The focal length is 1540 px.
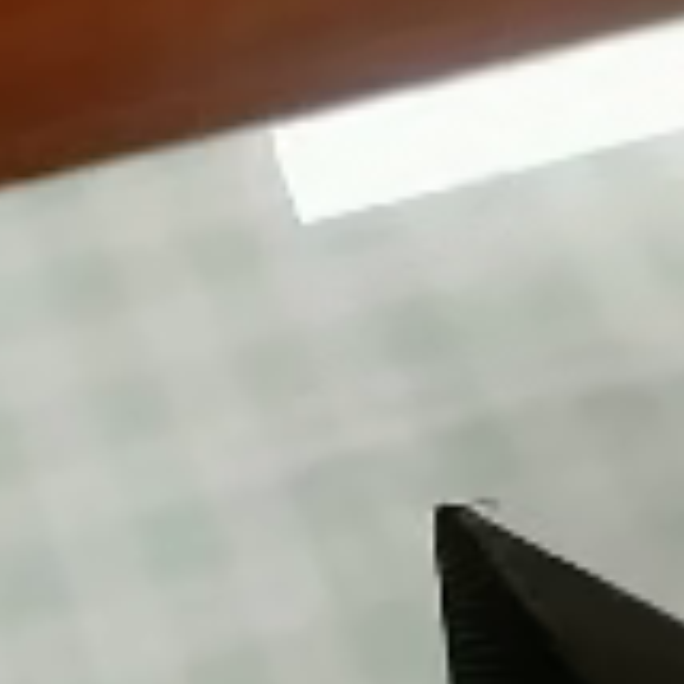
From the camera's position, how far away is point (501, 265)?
82.8 centimetres

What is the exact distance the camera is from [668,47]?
0.918 metres

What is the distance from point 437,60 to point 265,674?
14.99 inches

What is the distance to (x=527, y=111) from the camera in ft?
2.902

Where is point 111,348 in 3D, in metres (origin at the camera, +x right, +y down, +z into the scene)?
(-0.117, 0.003, 0.780)

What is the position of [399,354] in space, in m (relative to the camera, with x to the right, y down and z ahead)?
(0.029, 0.006, 0.794)

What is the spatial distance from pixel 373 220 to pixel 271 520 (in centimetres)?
18.7

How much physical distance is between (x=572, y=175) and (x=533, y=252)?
0.058 meters

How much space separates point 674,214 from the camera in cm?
85.7

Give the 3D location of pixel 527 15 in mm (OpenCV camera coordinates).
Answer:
(108, -192, 921)

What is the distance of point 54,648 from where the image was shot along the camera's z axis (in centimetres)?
69.5

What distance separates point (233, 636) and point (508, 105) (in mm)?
353

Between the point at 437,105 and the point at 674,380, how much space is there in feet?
0.675

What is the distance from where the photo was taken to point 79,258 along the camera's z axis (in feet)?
2.645

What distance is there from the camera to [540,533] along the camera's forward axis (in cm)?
75.0

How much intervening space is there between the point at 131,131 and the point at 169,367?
15.6 centimetres

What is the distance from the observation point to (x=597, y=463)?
773mm

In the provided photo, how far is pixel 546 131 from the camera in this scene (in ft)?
2.883
